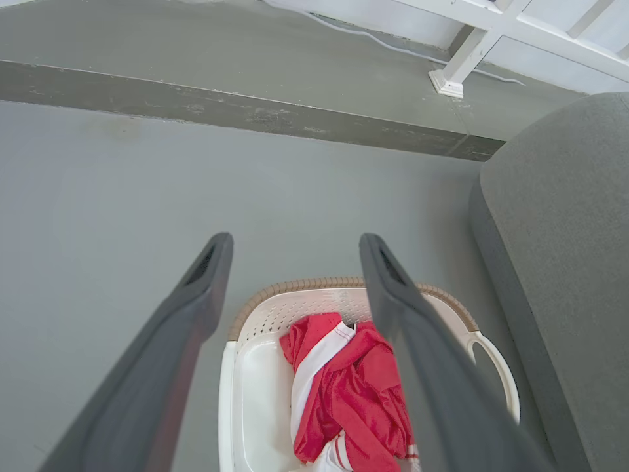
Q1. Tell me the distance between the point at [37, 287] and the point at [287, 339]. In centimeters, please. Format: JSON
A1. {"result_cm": 30.9}

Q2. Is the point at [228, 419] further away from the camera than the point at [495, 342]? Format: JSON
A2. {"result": false}

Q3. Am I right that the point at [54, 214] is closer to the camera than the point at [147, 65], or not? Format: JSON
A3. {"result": true}

